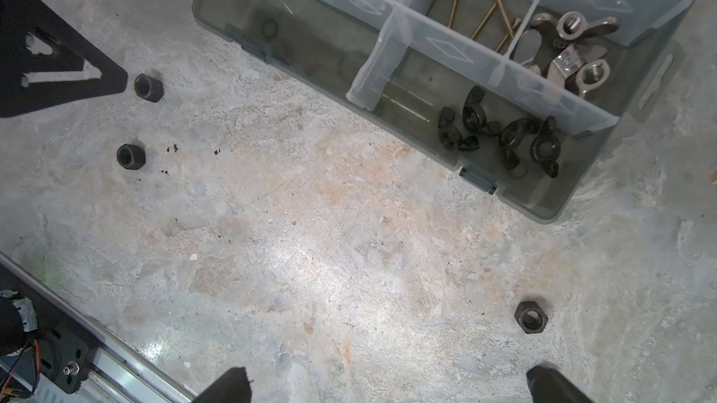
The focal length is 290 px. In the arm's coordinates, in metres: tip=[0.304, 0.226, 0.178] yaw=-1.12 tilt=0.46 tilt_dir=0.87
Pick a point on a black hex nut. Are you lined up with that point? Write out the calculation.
Black hex nut: pixel (529, 315)
Spot straight below the gripper: (423, 270)
Gap right in the picture ≈ 0.088 m
Gap up in the picture ≈ -0.030 m
Picture right, in the arm's axes = (cos(yaw), sin(yaw)) = (cos(-1.12), sin(-1.12)) = (0.436, -0.900)
Picture up, in the arm's axes = (-sin(yaw), cos(yaw)) = (0.900, 0.436)
Move = gap right × picture right + gap up × picture up = 0.088 × (0.436, -0.900) + (-0.030) × (0.900, 0.436) = (0.011, -0.092) m
Goal = tip + move = (0.304, 0.226) + (0.011, -0.092) = (0.315, 0.134) m
Distance to move = √(0.011² + (-0.092)²) = 0.093 m
Lined up (within 0.02 m)? 0.093 ≥ 0.02, so no
